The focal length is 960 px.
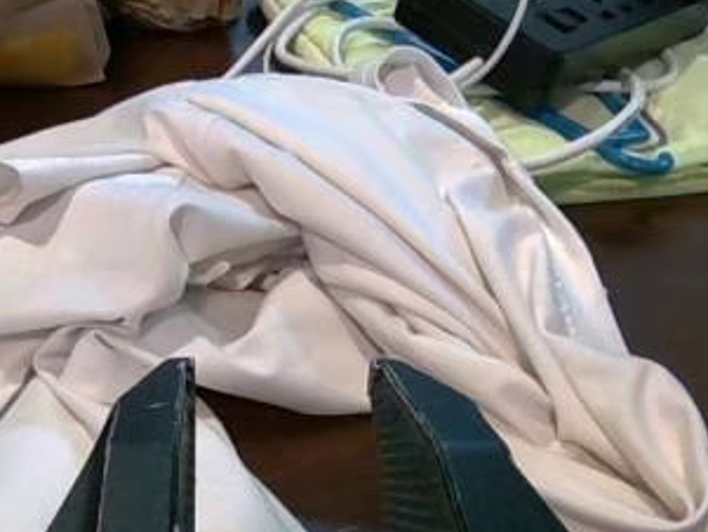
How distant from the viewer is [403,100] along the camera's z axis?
36.7cm

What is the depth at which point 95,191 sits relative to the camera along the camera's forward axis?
29.0 cm

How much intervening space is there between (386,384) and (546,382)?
167mm

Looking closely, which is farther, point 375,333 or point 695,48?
point 695,48

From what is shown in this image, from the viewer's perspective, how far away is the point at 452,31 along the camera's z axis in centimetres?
44.5

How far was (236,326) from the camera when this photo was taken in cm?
29.4

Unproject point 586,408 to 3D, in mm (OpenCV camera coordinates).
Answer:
(60, 37, 264)

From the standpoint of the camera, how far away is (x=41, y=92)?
0.501 meters

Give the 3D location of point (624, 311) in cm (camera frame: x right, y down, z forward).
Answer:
(9.4, 1.6, 35.8)

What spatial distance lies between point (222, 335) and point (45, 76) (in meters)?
0.270

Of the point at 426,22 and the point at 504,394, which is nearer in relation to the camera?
the point at 504,394

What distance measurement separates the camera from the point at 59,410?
0.848ft

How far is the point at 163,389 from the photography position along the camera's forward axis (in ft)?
0.329

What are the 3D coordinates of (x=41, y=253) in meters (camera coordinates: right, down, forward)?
(-0.095, -0.004, 0.283)

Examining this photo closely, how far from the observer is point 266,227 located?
30.3cm

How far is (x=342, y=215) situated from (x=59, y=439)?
0.110 meters

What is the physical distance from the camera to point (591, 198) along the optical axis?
430mm

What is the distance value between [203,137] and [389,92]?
0.337 ft

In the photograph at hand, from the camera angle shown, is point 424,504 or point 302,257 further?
point 302,257

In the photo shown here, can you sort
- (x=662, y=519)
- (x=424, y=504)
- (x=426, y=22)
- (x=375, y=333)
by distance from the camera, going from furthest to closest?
1. (x=426, y=22)
2. (x=375, y=333)
3. (x=662, y=519)
4. (x=424, y=504)

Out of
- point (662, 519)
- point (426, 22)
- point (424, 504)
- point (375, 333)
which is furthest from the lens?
point (426, 22)

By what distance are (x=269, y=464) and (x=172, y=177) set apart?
0.102m

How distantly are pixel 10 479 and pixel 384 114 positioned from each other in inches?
7.44
